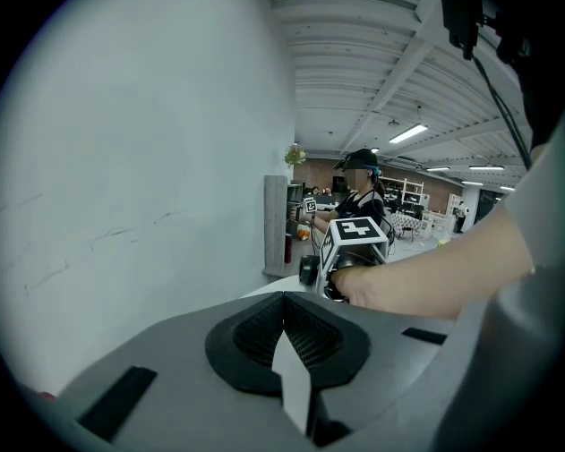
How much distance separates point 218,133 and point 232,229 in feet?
1.112

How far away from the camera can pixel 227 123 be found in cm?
36.8

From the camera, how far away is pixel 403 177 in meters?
4.152

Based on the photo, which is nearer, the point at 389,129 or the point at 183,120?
the point at 183,120

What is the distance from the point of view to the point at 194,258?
0.332 m

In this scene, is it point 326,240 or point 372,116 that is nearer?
point 326,240

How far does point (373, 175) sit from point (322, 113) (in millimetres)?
2803

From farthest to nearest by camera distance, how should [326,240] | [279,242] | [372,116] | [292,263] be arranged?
[372,116] > [292,263] > [279,242] > [326,240]

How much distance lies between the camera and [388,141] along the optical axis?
3.175 meters

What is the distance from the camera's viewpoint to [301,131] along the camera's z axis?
140.20 inches

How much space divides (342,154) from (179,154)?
544.5 cm

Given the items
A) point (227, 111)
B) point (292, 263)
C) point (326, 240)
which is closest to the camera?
point (326, 240)

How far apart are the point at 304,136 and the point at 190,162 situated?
4.675 m

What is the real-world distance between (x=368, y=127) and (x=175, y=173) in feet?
13.866

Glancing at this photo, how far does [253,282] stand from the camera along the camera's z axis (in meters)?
0.751

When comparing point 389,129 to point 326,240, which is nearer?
point 326,240

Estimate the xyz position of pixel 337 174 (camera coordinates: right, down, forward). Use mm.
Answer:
(2037, -1942, 4634)

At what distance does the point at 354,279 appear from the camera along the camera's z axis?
0.147 meters

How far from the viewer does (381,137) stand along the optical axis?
299.9 cm

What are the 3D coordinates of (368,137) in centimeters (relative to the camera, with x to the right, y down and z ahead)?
(262.8, -271.7, 325.6)

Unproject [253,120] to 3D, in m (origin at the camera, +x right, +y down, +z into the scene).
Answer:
(-0.133, -0.490, 0.521)

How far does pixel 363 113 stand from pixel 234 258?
3.040 m

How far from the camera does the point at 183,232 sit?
0.287 m
